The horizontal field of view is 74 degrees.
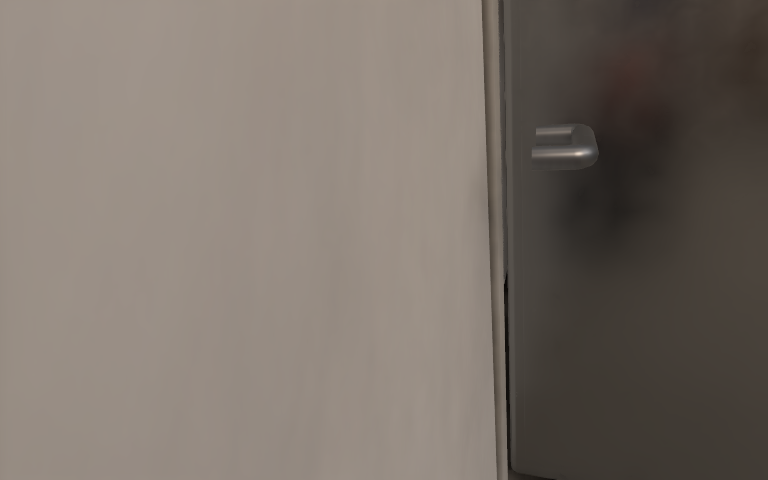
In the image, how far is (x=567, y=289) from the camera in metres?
1.136

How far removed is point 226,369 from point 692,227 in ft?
3.570

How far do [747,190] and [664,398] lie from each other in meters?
0.513

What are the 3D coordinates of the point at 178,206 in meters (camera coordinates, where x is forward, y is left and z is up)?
(0.117, 0.048, 0.008)

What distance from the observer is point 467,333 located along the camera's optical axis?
521 millimetres

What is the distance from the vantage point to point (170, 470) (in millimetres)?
117

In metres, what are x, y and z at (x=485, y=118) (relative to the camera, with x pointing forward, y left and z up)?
(0.628, -0.126, 0.151)

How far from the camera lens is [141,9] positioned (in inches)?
4.17

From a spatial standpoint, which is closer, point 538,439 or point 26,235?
point 26,235

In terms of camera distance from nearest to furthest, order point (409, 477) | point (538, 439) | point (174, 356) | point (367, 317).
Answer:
point (174, 356) < point (367, 317) < point (409, 477) < point (538, 439)

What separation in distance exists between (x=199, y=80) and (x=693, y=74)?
1.011 metres

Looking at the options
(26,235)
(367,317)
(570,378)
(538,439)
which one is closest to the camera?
(26,235)

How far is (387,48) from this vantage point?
258 millimetres

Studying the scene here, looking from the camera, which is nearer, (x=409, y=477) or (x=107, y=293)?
(x=107, y=293)

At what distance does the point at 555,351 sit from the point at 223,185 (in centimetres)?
120.1

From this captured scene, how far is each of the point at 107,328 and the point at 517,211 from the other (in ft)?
3.476

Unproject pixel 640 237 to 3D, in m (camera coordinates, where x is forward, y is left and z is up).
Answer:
(1.042, -0.528, 0.005)

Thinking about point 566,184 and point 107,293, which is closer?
point 107,293

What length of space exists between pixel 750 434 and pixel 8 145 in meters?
1.459

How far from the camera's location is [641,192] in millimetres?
1006

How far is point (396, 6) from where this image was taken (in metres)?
0.271

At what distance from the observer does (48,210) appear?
8.7 cm

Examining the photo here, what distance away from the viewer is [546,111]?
998mm
